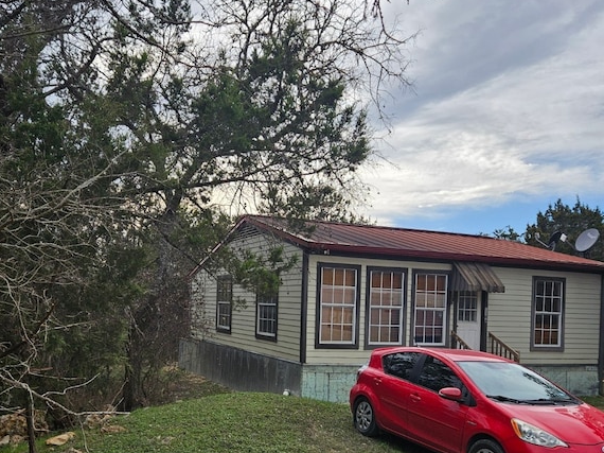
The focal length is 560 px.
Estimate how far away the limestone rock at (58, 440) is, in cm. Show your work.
Opposite edges: (45, 444), (74, 435)
Actual size ≈ 35.0 cm
Size in pixels = √((74 - 45)² + (444 - 435)²) = 30 px
Distance = focal length · actual size / size in pixels = 560 · 35.0 / 30 = 653.3 cm
